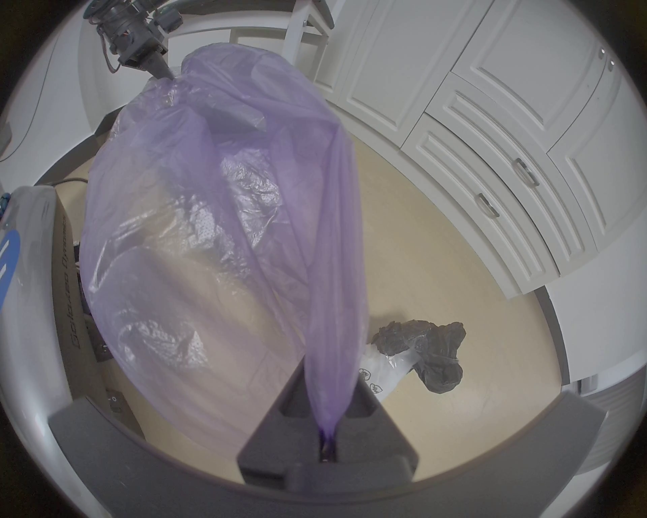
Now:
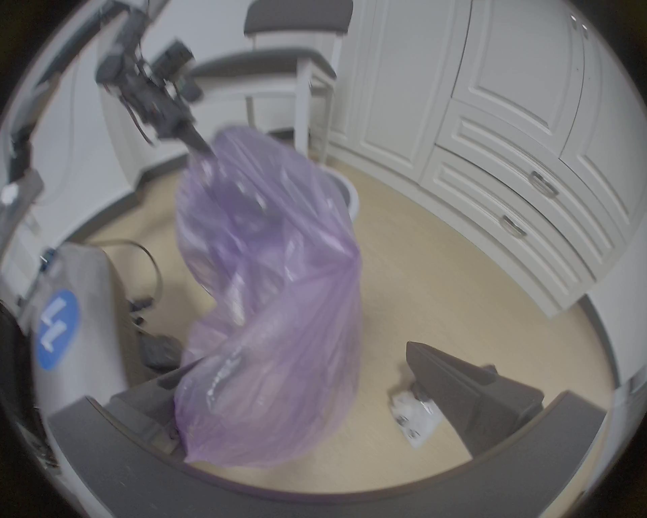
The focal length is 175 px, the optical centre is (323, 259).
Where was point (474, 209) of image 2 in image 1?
[451, 183]
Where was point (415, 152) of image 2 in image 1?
[402, 116]
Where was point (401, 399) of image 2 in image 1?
[365, 352]
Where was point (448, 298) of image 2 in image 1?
[415, 261]
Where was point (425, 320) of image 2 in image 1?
[391, 277]
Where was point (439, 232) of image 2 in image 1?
[413, 198]
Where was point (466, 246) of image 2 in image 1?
[437, 217]
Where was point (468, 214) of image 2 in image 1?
[444, 187]
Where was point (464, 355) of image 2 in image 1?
[426, 316]
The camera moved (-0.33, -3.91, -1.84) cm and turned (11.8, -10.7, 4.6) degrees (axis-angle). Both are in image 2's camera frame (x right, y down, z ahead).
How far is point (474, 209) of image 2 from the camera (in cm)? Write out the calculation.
Same point in image 1: (451, 183)
Lens distortion: too large to triangulate
Depth by eye ~ 51.0 cm
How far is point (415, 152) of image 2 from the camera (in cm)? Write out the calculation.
Same point in image 1: (402, 116)
Lens distortion: too large to triangulate
Depth by eye ~ 59.1 cm
